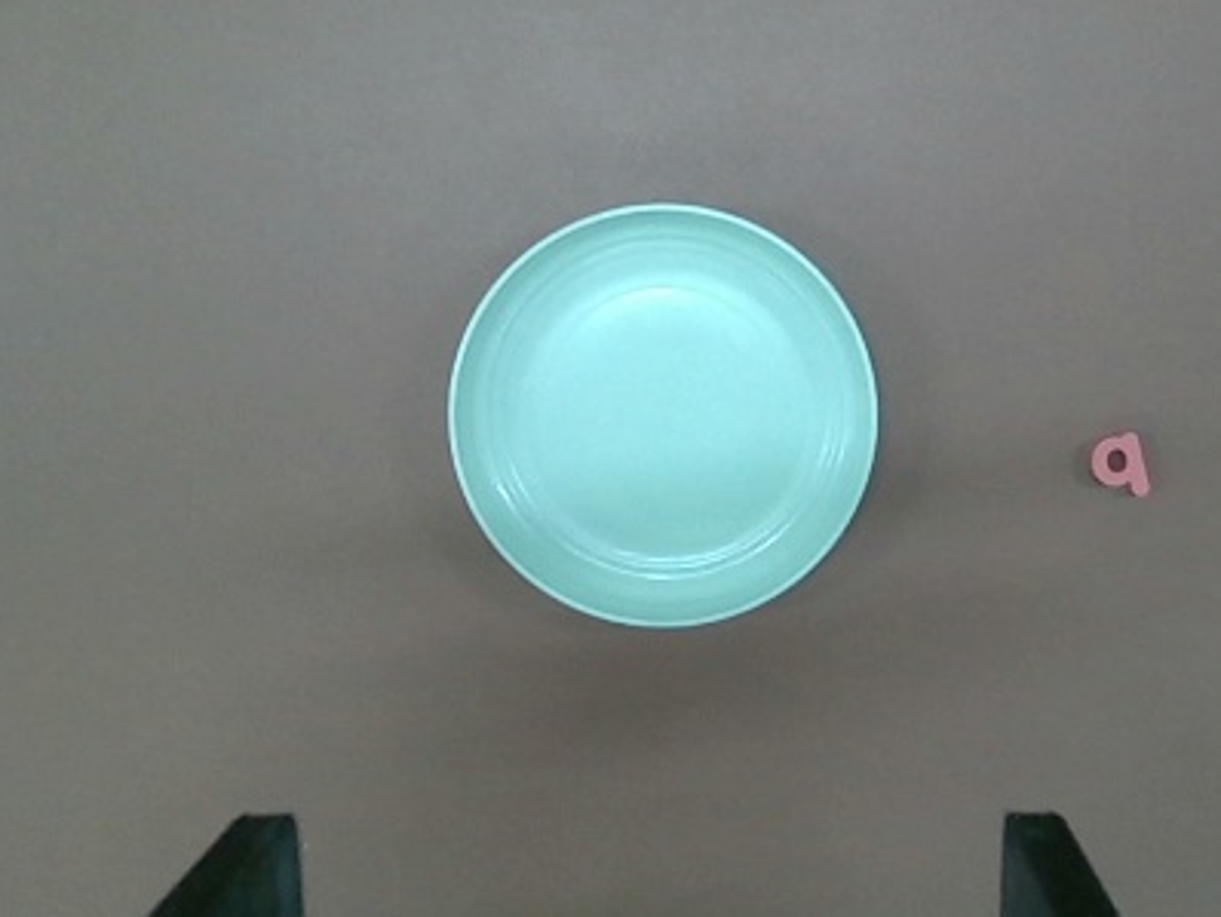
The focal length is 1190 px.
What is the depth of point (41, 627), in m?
0.581
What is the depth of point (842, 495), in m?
0.558
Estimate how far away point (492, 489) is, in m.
0.556
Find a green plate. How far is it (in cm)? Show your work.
Pixel: (664, 394)
Endpoints: (449, 417), (875, 417)
Apparent size = 875 - 449 = 426 px
True size ≈ 19.7 cm
Depth = focal length · true size / apparent size = 1190 · 19.7 / 426 = 55.0 cm
